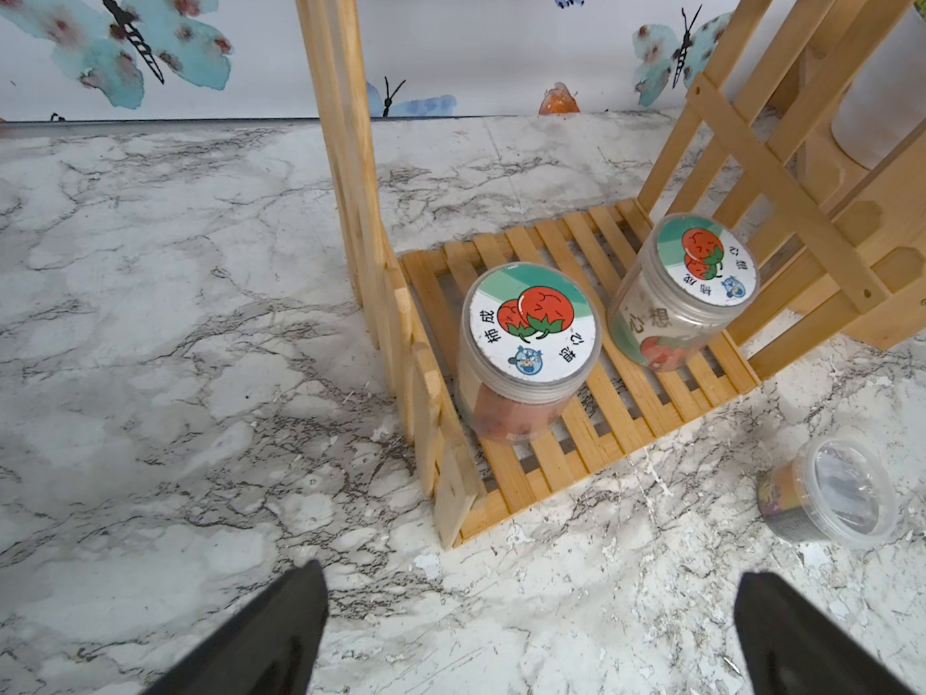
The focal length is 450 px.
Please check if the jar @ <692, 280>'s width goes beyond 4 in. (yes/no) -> no
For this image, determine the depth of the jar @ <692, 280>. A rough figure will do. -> 12 in
